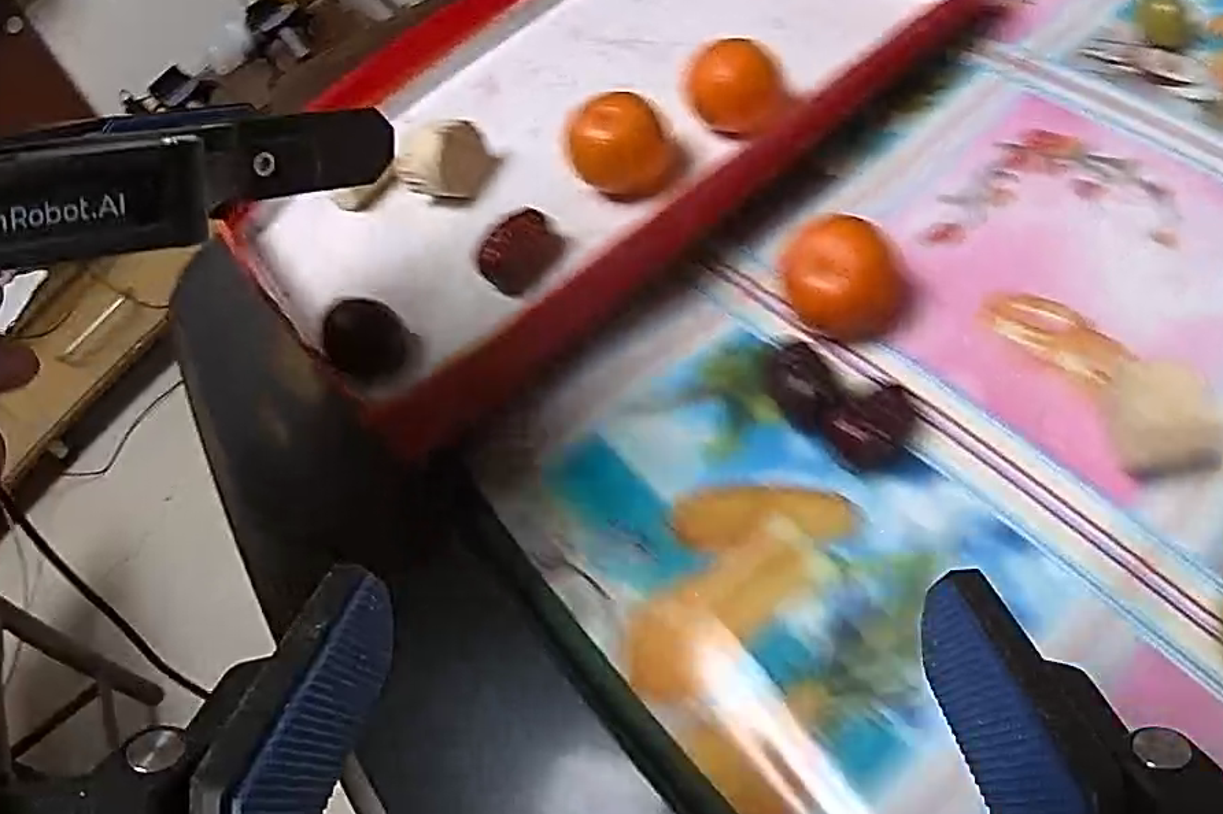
Input: Moving the orange seen at 838,262 which way, left or right, would make it less off-centre in the picture?
Output: left
Input: In the picture, is moving to the orange seen at 838,262 from the centre a move towards or away from the left edge?
Output: away from
